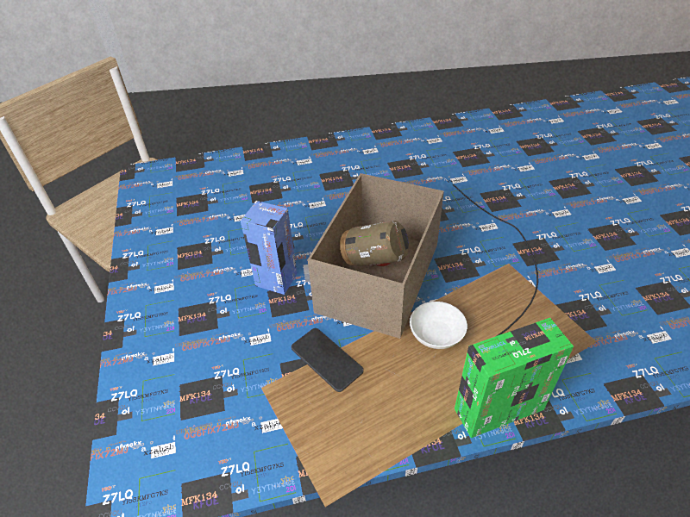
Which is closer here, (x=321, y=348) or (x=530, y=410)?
(x=530, y=410)

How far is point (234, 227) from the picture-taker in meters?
1.40

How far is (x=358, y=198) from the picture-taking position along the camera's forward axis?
128.2cm

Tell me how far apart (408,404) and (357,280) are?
0.843 feet

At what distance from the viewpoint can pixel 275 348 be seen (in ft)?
3.71

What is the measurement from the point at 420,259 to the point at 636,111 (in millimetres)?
1082

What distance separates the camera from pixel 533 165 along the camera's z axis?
5.051ft

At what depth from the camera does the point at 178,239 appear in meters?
1.38

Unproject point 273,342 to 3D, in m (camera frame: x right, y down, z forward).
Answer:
(-0.151, 0.178, 1.141)

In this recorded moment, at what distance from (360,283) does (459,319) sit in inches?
9.41

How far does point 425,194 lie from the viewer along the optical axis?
122.6 cm

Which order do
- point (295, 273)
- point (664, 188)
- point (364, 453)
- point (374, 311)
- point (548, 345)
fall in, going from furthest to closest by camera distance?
point (664, 188)
point (295, 273)
point (374, 311)
point (364, 453)
point (548, 345)

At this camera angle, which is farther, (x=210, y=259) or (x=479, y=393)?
(x=210, y=259)

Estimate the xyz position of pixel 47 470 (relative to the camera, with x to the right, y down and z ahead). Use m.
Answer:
(-0.922, 0.655, 1.665)

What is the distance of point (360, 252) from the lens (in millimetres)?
1166

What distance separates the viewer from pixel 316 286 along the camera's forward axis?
112.1 cm

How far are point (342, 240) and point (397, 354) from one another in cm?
27.8
